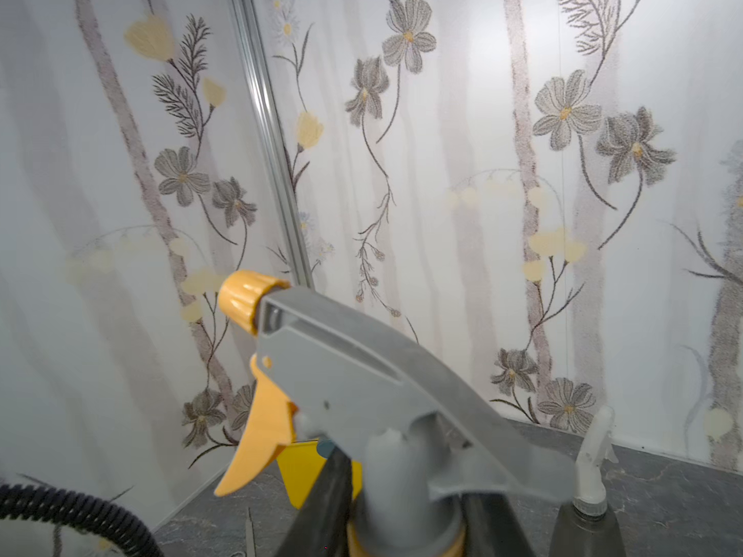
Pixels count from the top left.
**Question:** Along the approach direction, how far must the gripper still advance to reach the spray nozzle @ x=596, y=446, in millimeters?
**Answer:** 164 mm ahead.

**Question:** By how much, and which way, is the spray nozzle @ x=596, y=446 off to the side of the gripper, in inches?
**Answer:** 7.2 in to the right to line up with the spray nozzle @ x=596, y=446.

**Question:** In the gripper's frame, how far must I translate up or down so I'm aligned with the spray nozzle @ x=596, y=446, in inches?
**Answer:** The TCP, moving up or down in the gripper's frame to center on the spray nozzle @ x=596, y=446, needs to go 7.8 in down.

